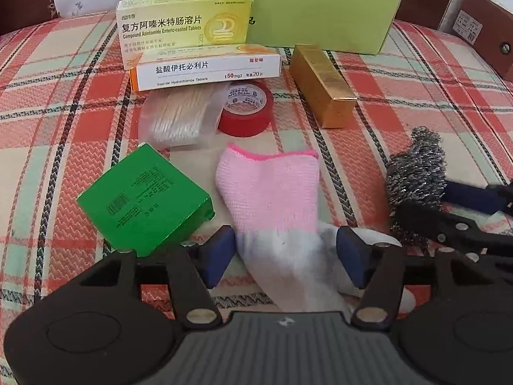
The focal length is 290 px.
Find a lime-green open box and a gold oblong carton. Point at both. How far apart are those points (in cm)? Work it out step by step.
Lime-green open box: pixel (290, 4), depth ≈ 25.6 cm
Gold oblong carton: pixel (323, 84), depth ≈ 22.1 cm
Gap in the image plane ≈ 9.8 cm
Depth gap = 25.6 − 22.1 = 3.5 cm
Total distance = √(gap in the image plane² + depth gap²) = √(9.8² + 3.5²) = 10.4 cm
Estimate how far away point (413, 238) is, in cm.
17.6
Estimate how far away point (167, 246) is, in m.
0.142
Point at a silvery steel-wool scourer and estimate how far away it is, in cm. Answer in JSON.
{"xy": [418, 171], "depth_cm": 18.2}
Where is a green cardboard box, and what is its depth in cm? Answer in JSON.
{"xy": [146, 202], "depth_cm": 14.7}
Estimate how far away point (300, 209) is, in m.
0.160
